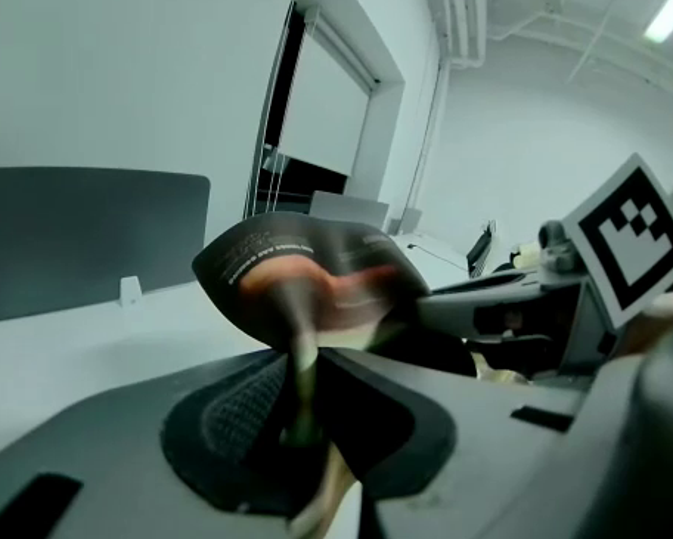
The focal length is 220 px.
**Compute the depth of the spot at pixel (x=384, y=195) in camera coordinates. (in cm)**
133.7 centimetres

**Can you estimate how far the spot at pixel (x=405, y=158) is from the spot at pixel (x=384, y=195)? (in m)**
0.385 metres

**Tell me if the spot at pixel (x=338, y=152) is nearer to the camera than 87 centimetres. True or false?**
false

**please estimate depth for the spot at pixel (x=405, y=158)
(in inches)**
56.7 inches

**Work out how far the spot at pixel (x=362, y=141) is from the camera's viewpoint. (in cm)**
121.2 centimetres

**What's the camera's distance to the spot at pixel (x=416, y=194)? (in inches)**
80.2 inches

